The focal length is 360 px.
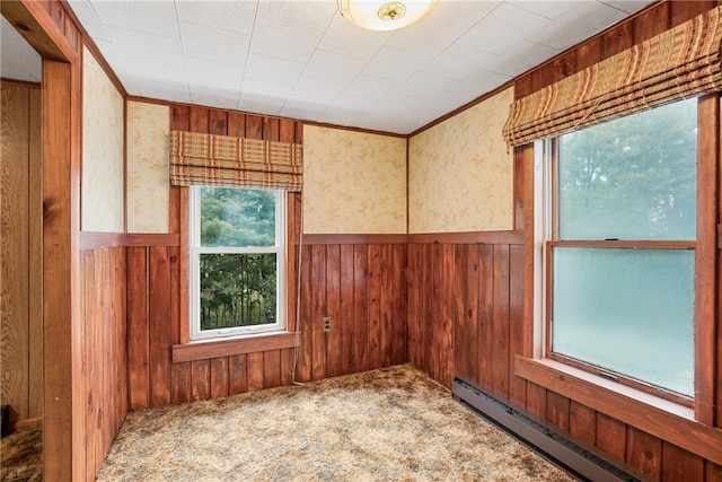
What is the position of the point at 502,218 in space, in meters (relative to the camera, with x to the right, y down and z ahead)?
(0.98, -0.16, 2.46)

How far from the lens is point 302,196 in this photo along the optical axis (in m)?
3.16

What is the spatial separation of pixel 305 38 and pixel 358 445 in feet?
7.69

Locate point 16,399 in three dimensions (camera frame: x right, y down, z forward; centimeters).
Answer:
(-224, 103, 232)

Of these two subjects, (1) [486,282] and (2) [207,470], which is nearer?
(2) [207,470]

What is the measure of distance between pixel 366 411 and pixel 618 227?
199 centimetres

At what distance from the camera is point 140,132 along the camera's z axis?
104 inches

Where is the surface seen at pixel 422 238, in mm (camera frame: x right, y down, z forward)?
(581, -21, 3367)

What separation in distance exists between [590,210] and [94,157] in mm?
2771

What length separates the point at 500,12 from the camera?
5.38 feet

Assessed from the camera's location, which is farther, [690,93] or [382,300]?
[382,300]

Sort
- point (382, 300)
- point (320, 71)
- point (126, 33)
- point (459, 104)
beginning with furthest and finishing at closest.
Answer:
point (382, 300)
point (459, 104)
point (320, 71)
point (126, 33)

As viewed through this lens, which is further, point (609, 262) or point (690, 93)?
point (609, 262)

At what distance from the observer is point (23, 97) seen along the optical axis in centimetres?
231

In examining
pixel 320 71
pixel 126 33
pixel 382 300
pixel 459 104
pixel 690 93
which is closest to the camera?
pixel 690 93

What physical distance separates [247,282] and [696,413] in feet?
9.41

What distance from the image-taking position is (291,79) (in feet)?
7.75

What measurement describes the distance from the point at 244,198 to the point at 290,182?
410 millimetres

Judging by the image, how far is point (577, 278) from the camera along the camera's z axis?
2086 millimetres

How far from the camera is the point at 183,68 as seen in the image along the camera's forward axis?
7.20 ft

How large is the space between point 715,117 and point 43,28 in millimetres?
2704

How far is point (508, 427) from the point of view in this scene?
7.39ft

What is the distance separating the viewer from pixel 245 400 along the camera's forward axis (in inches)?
110
